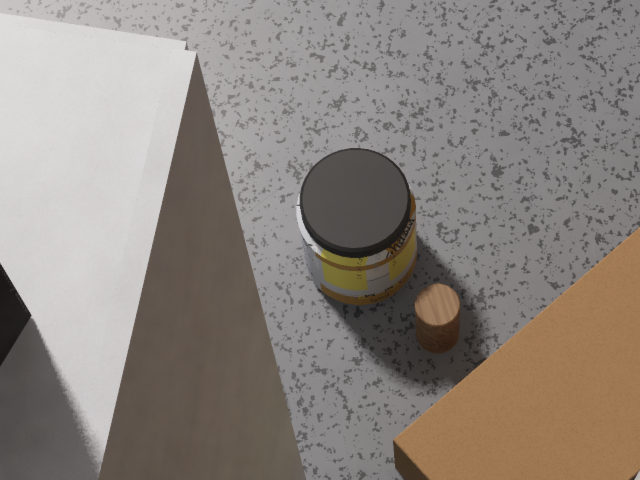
Tell me the distance between the camera and the jar at 357,226. Use feet. Roughly is fine. 4
Say the depth of the cylinder at 437,318. Use feet. Roughly is fine. 4
Would you say the surface at 402,244 sits under 2 feet away from the camera? no
Please tell me whether the surface at 501,282 or the surface at 138,374 is farther from the camera. surface at 501,282
